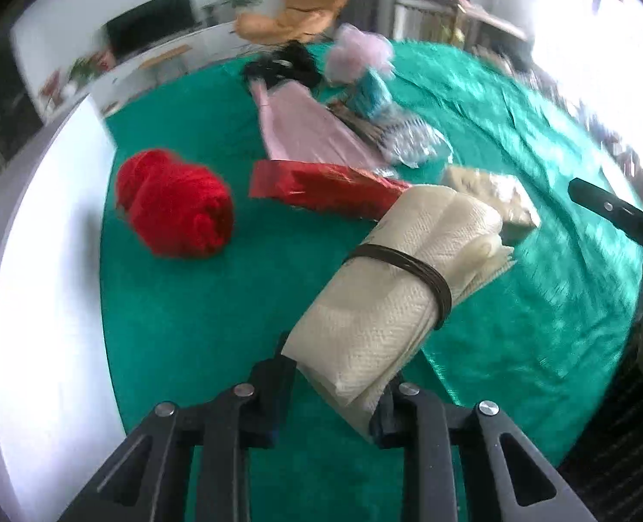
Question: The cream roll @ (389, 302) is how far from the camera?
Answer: 8.3 cm

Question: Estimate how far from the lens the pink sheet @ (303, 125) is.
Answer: 20.3 cm

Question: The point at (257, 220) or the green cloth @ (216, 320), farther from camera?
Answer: the point at (257, 220)

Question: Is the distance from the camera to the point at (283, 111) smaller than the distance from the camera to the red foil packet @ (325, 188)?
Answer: no

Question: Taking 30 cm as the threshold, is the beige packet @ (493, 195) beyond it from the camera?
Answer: no

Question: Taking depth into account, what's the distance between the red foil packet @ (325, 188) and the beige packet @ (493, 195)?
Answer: 11.1 cm

